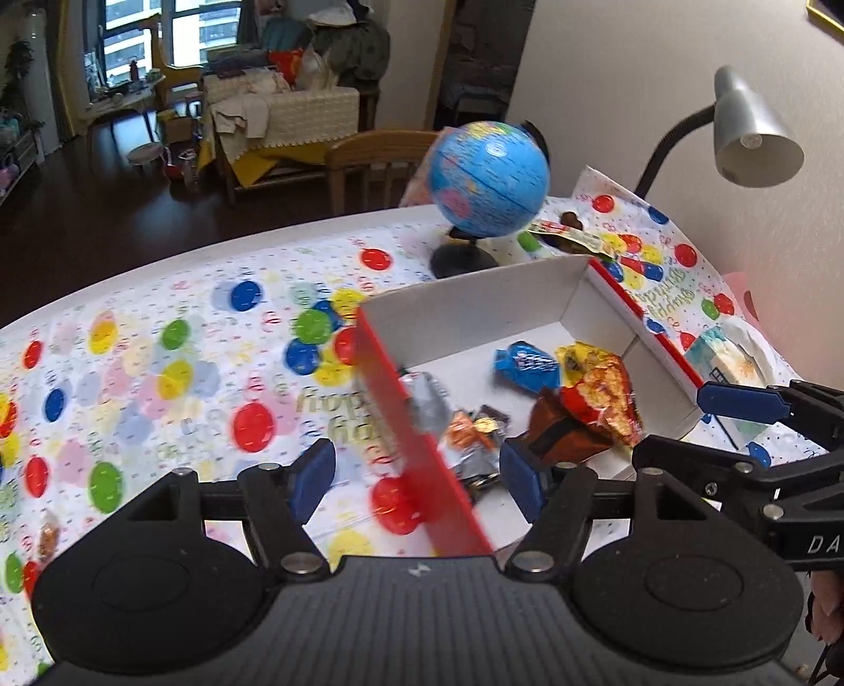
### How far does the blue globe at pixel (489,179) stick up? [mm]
199 mm

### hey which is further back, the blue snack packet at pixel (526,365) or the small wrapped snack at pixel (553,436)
the blue snack packet

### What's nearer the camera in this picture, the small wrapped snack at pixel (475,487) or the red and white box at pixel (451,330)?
the small wrapped snack

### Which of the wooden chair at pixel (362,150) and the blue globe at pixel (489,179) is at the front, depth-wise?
the blue globe

